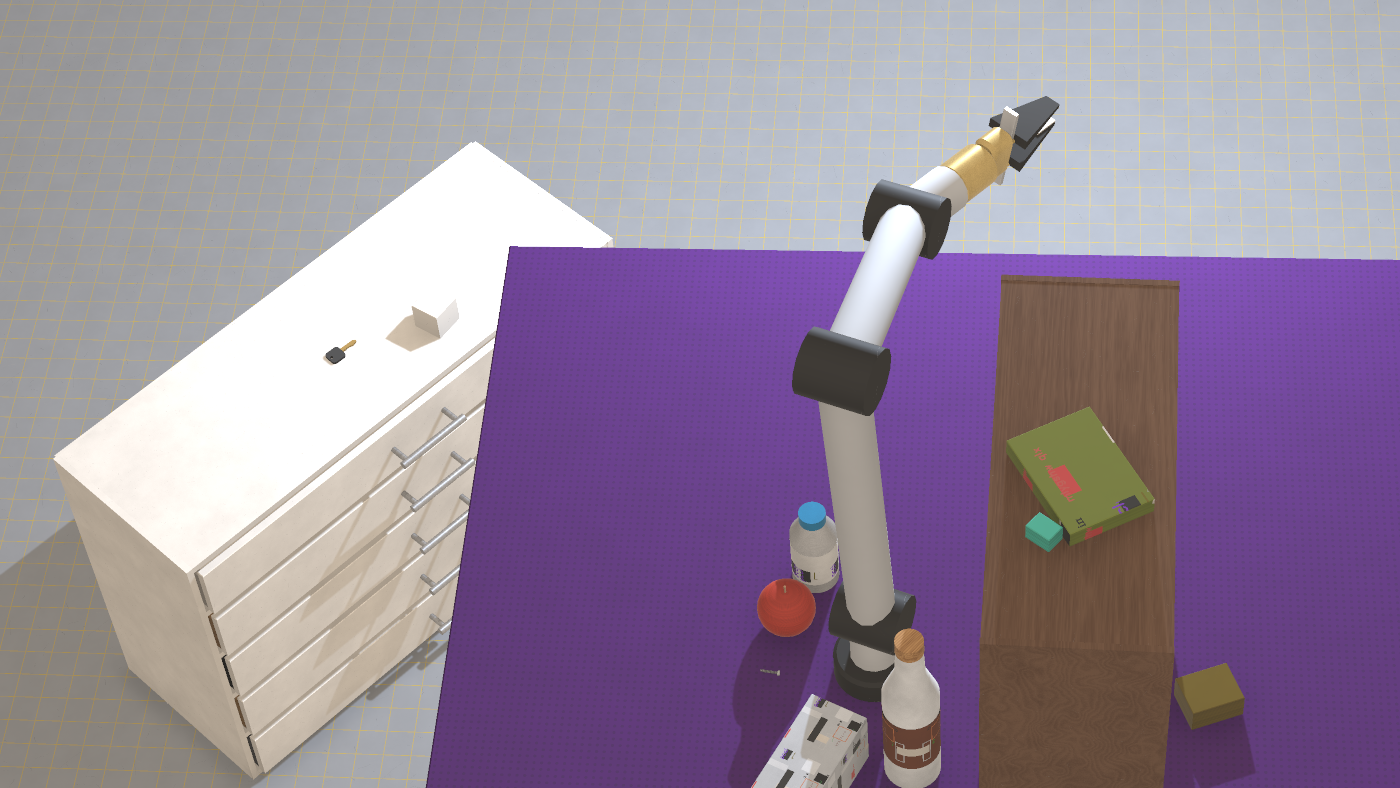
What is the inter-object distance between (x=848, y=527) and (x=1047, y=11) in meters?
2.243

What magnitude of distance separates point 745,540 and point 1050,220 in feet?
5.032

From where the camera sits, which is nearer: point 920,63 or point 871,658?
point 871,658

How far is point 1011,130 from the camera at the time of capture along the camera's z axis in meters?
3.412

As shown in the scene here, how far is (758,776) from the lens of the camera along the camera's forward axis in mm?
3323

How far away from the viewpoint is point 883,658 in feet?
11.243

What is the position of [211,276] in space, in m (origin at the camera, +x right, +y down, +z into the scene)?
(-0.764, -0.184, 5.036)

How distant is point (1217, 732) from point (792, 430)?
61.7cm

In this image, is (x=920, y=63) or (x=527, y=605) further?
(x=920, y=63)

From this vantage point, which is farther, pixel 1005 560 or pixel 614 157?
pixel 614 157

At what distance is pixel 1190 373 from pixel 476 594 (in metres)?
0.861

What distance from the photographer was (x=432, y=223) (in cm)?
441.7

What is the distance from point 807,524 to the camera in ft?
11.406

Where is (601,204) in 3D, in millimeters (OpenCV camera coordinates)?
(-155, -299, 5077)

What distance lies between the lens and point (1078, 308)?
125.57 inches

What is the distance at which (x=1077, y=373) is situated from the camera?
3.138 m

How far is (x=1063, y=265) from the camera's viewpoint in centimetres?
383.1
